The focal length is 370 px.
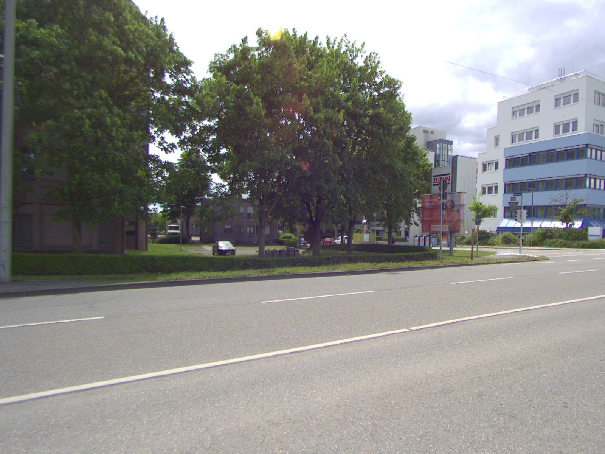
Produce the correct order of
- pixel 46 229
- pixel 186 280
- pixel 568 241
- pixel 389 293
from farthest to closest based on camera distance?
pixel 568 241 > pixel 46 229 > pixel 186 280 > pixel 389 293

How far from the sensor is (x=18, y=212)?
21062 millimetres

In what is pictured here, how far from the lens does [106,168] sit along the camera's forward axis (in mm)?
12921

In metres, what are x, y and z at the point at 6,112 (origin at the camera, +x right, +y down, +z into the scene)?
(-8.51, -3.15, 11.04)

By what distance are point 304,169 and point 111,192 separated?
8021 mm

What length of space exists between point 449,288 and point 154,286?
7.54 meters

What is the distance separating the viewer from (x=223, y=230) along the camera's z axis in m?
54.2

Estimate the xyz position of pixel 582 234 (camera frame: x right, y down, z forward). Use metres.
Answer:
(29.91, 0.78, 38.80)

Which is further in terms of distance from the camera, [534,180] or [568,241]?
[534,180]

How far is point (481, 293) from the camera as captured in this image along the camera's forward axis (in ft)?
28.4

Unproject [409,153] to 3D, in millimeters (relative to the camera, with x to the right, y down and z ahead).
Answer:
(8273, -5465, 28560)

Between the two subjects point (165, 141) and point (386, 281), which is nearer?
point (386, 281)

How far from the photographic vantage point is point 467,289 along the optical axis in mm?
9402

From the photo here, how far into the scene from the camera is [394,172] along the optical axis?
82.0 feet

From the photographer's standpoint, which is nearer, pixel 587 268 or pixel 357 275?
pixel 357 275

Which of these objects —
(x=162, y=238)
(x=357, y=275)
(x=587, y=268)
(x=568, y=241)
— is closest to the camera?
(x=357, y=275)

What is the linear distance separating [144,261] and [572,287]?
14.9 m

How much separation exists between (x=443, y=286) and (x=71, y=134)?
39.2ft

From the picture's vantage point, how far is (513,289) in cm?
923

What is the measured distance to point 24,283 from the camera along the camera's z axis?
33.0ft

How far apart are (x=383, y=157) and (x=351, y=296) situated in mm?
15923

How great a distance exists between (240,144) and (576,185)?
156 feet

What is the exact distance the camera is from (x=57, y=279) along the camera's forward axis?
11343 mm
